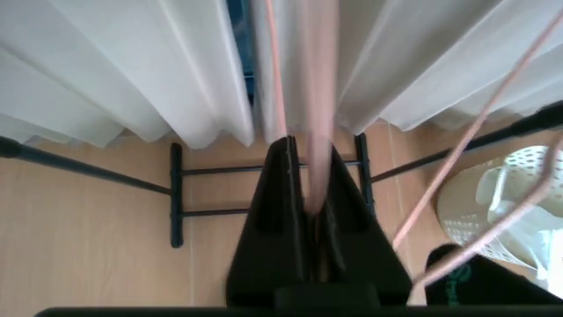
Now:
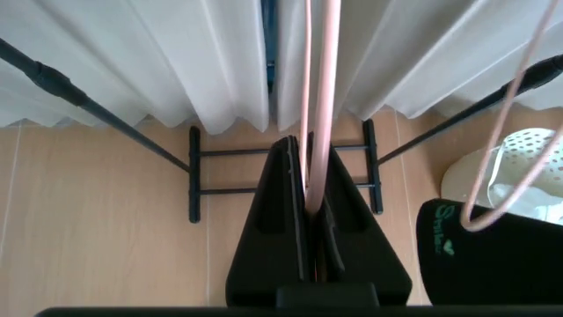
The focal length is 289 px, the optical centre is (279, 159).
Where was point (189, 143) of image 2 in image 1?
[170, 161]
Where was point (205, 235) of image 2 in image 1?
[188, 260]
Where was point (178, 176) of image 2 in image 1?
[159, 196]
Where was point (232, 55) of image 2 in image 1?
[209, 72]
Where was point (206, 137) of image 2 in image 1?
[188, 154]
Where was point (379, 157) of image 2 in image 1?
[373, 174]
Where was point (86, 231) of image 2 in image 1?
[58, 258]
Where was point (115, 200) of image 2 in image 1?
[91, 223]
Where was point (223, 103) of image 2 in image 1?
[205, 120]
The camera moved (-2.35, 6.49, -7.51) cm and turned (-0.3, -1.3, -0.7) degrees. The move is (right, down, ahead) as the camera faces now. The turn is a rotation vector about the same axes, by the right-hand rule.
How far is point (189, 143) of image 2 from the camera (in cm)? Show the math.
In image 1: (170, 161)
Lens distortion: small
Corrected for the turn = (170, 161) rotated by (0.3, 1.3, 0.7) degrees = (177, 158)
Shift in y = 158 - 143 = 15 px
Pixels from centre = 158 - 159 = -1 px
Depth = (focal length × move down - pixels from centre × move ahead) / shift = (289 × 6.49 - (-1) × (-7.51)) / 15 = (1875.61 - 7.51) / 15 = 1868.1 / 15 = 124.5 cm
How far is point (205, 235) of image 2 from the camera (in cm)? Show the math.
In image 1: (188, 260)
Lens distortion: small
Corrected for the turn = (188, 260) rotated by (0.3, 1.3, 0.7) degrees = (194, 257)
Shift in y = 257 - 235 = 22 px
Pixels from centre = 257 - 159 = 98 px
Depth = (focal length × move down - pixels from centre × move ahead) / shift = (289 × 6.49 - 98 × (-7.51)) / 22 = (1875.61 - (-735.98)) / 22 = 2611.59 / 22 = 118.7 cm
